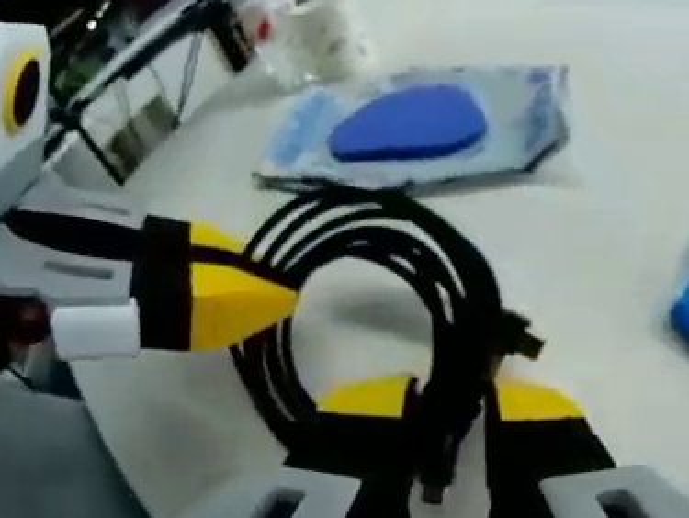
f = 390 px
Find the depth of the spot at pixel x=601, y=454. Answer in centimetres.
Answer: 5.9 centimetres
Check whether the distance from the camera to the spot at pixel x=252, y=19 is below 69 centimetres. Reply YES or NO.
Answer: YES
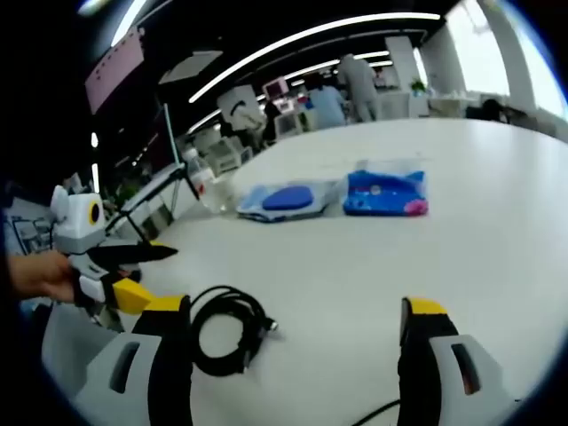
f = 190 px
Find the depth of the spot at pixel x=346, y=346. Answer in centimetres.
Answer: 12.8 centimetres
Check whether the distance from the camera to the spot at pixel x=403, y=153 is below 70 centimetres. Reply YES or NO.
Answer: YES
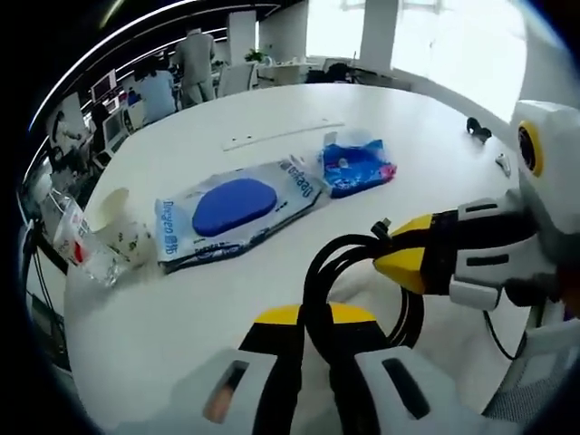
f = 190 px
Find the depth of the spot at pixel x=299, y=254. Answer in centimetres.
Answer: 19.7 centimetres
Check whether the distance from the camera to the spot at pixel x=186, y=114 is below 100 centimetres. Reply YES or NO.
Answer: YES
